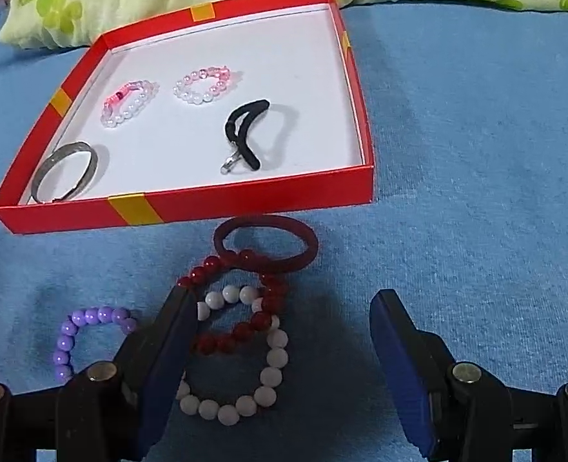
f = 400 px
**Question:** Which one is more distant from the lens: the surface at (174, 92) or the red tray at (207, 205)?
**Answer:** The surface at (174, 92) is more distant.

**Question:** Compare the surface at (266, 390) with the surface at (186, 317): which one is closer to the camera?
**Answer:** The surface at (186, 317) is nearer.

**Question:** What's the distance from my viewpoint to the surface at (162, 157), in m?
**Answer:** I'd estimate 0.265 m.

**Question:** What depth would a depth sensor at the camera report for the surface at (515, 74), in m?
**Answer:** About 0.273 m from the camera.

